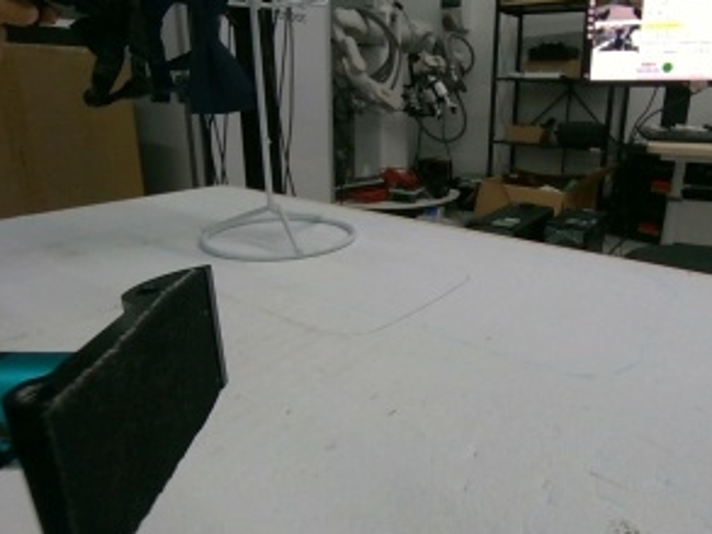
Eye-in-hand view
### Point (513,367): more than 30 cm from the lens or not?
nope

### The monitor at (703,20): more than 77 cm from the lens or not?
yep

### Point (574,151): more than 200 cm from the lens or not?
yep

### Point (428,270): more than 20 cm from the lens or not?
yep

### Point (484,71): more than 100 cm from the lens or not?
yep

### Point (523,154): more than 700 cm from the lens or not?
nope

